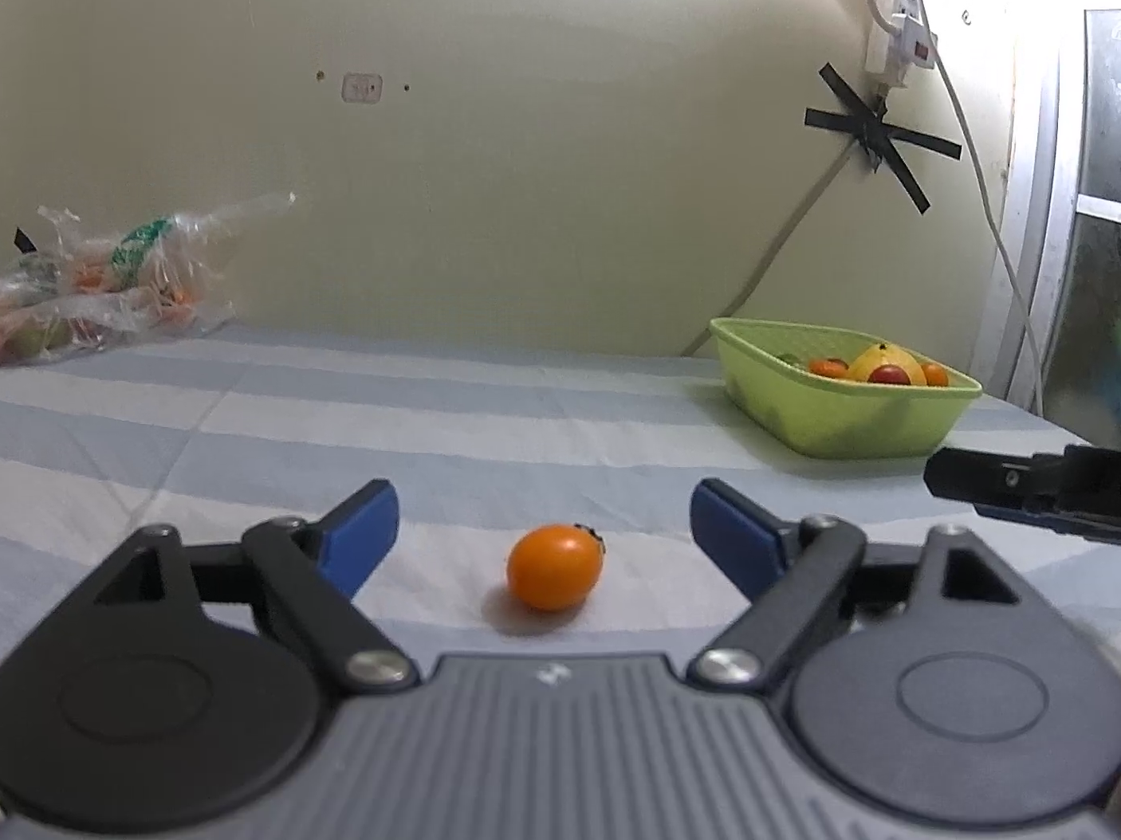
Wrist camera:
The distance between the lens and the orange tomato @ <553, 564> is 0.19 metres.
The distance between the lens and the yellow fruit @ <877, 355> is 0.36 metres.
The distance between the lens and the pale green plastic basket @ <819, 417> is 0.32 metres.
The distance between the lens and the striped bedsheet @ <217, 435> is 0.28 metres.
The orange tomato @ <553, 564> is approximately 0.03 metres in width.
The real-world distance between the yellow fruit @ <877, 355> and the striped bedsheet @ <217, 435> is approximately 0.41 metres.
